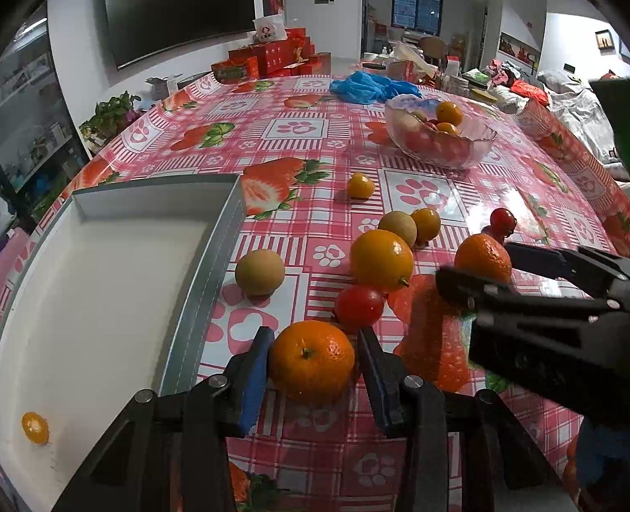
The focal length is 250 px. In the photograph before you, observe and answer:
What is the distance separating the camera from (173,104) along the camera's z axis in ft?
1.158

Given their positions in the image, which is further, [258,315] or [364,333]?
[258,315]

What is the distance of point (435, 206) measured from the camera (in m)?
0.194

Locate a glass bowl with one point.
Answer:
(475, 153)

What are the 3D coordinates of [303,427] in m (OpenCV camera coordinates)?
(-0.006, 0.080, 0.100)

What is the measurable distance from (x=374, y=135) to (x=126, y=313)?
303 millimetres

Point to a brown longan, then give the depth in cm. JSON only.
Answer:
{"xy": [260, 271], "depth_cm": 13.2}

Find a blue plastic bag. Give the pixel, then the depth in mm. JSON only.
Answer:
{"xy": [368, 87], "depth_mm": 348}

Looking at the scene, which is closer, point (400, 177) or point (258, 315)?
point (258, 315)

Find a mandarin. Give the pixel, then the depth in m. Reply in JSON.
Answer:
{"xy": [311, 360], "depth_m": 0.093}

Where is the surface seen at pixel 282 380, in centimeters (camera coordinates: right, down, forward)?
(-1.3, 5.0, 9.4)

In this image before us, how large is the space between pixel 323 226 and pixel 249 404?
13.2cm

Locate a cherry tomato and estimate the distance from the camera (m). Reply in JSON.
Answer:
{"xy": [360, 307], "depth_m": 0.121}

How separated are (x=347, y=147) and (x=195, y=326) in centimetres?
22.7

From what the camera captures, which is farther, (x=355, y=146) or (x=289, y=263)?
(x=355, y=146)

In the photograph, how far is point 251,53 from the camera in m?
1.513

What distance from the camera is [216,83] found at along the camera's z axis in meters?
0.467

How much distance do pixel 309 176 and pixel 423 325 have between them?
6.15 inches

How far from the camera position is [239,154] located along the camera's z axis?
25.1 cm

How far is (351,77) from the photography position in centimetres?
38.9

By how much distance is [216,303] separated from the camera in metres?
0.142

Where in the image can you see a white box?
(90, 299)

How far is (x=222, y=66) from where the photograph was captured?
1454mm
